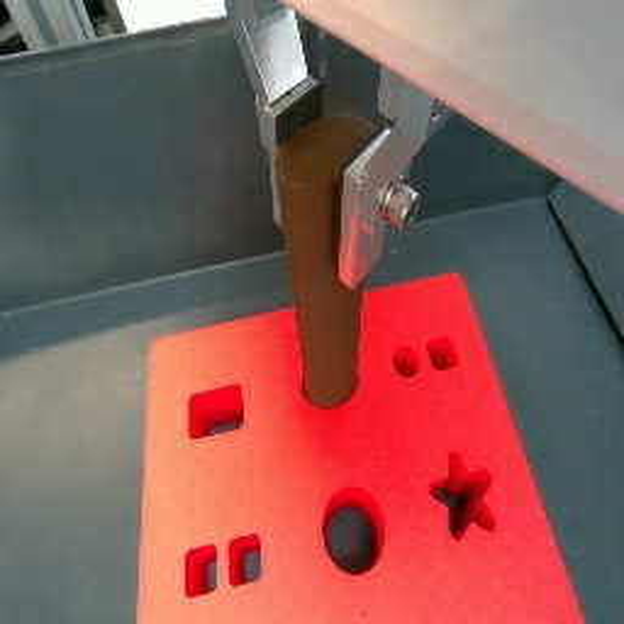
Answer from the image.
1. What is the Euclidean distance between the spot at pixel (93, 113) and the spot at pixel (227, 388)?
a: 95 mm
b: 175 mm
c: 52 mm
b
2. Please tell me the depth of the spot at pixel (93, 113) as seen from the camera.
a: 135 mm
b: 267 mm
b
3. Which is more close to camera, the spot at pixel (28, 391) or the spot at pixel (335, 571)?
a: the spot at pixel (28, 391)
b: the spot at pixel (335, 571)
b
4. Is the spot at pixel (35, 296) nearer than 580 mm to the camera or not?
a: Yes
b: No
a
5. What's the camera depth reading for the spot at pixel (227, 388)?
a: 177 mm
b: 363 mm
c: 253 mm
c
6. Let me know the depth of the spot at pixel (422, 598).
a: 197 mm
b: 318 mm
a
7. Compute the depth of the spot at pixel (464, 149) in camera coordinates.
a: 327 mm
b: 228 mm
a
